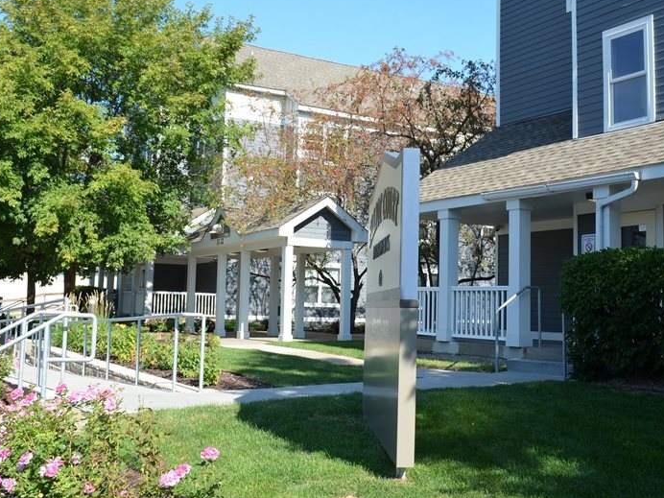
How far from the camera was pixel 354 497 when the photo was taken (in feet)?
16.6

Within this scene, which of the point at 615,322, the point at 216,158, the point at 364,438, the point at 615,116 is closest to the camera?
the point at 364,438

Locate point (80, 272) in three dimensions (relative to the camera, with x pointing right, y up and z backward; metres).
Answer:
(-6.72, -0.63, -21.18)

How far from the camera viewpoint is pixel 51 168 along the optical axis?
17.3m

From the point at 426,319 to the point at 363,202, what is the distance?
828 centimetres

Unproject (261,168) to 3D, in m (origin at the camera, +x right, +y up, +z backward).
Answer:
(-2.06, 2.36, -22.83)

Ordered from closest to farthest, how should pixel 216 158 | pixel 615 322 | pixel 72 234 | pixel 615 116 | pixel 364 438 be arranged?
pixel 364 438 → pixel 615 322 → pixel 615 116 → pixel 72 234 → pixel 216 158

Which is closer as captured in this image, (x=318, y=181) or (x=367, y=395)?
(x=367, y=395)

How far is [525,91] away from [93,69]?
987cm

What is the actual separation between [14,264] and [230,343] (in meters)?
5.75

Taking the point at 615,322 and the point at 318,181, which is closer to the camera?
the point at 615,322

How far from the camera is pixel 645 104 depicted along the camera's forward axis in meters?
13.4

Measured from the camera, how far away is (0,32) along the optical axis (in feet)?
59.0

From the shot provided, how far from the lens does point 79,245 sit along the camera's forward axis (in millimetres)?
16913

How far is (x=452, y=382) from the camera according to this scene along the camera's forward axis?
10.1 metres

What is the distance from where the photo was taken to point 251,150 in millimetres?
26426

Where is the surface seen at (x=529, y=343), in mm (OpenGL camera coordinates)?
(3385, -1629, -13275)

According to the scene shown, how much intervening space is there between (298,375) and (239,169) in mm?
12704

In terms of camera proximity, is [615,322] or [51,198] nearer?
[615,322]

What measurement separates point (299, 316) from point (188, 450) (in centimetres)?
1530

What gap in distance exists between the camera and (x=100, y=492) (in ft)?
12.9

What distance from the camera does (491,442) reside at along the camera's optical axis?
20.7ft

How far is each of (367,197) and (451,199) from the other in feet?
28.4
